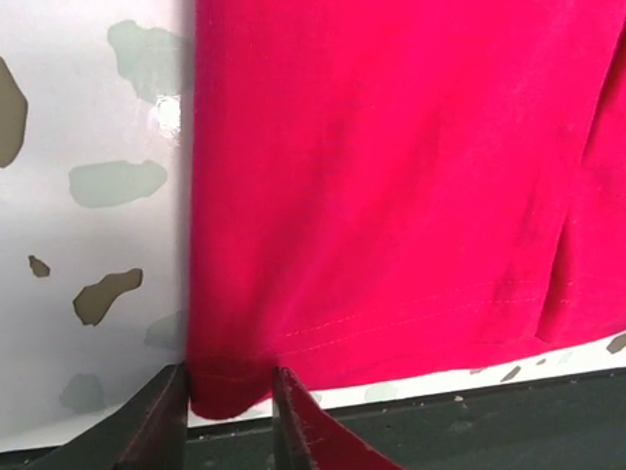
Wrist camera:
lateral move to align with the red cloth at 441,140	5.6cm right
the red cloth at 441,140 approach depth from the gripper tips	4.0cm
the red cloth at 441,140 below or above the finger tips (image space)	above
